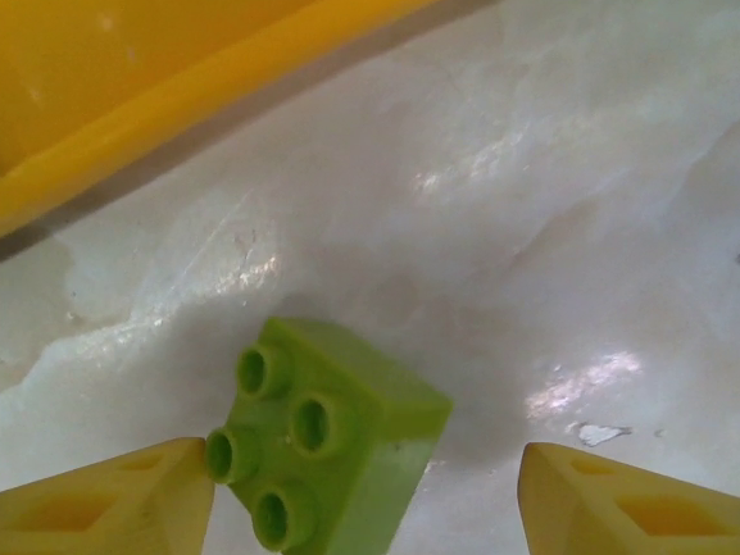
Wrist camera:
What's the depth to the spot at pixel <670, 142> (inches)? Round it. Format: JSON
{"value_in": 4}
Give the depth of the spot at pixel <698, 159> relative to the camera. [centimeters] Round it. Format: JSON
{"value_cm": 10}
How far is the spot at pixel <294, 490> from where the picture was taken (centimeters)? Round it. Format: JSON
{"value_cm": 8}
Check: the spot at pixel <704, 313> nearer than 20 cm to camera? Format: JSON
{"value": true}
